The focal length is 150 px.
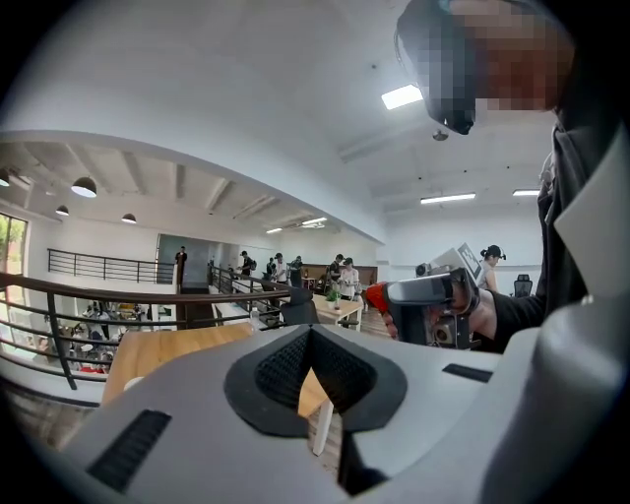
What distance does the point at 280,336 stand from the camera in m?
0.09

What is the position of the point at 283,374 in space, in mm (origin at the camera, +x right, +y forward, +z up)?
(-20, 73, -71)

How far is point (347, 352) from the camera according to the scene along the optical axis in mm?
71

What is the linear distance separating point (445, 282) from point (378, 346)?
0.16 m

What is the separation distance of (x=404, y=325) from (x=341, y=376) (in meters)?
0.15

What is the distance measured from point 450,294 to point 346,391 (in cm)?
18.2

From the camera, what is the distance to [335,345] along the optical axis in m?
0.08

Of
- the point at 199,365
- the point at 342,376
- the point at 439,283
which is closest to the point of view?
the point at 199,365

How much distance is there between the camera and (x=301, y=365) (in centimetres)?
9.1

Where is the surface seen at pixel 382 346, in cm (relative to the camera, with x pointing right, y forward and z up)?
(3.6, 7.1, -5.1)

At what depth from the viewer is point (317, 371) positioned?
0.312ft

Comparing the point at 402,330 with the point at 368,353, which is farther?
the point at 402,330

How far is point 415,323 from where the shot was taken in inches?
6.88

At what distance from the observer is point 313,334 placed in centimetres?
9.7

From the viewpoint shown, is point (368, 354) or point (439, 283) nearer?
point (368, 354)

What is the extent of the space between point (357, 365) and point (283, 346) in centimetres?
4.2

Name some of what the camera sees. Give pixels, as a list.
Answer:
- strawberry (377, 295)
- wooden table (167, 349)

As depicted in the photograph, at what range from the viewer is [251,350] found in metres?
0.07
